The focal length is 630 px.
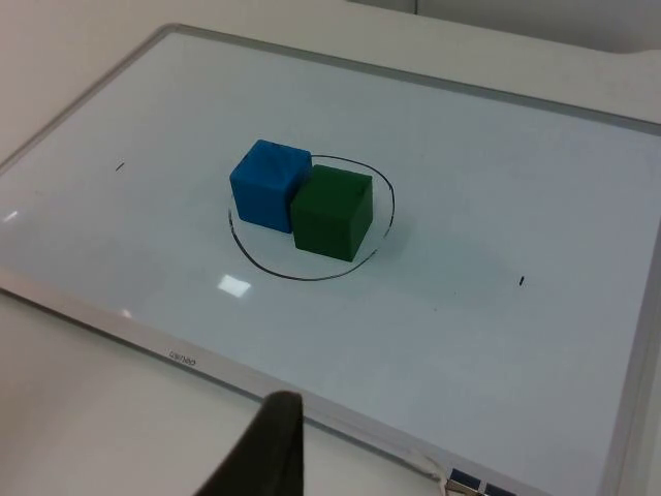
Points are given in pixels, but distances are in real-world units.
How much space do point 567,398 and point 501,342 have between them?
5.6 cm

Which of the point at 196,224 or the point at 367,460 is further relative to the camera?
the point at 196,224

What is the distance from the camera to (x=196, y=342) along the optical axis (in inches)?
18.09

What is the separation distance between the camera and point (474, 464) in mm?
384

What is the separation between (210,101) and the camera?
0.66 metres

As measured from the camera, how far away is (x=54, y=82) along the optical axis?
0.70 m

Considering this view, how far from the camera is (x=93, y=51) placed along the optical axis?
0.74 metres

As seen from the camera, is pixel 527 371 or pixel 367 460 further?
pixel 527 371

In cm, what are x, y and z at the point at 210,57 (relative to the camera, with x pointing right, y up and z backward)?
(-13.5, 23.6, -71.6)

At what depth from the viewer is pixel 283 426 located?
0.10 metres

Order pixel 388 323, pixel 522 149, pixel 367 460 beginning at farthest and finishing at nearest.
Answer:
pixel 522 149, pixel 388 323, pixel 367 460

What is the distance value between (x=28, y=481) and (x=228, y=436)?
0.13 metres

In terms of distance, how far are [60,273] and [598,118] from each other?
499 mm

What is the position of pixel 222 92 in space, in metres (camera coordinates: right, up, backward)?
(-0.113, 0.183, -0.668)

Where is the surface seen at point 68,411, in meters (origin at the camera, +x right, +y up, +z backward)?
(-0.177, -0.099, -0.432)

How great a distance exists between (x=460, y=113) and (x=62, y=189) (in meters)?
0.38

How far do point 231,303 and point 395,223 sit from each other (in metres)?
0.15

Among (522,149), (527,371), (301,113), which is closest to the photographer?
(527,371)

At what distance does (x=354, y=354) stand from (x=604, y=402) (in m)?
0.16

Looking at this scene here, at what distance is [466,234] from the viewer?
0.51 metres

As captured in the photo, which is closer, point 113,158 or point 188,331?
point 188,331

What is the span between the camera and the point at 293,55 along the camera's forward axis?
70.7 centimetres

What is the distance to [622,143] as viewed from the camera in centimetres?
57.1
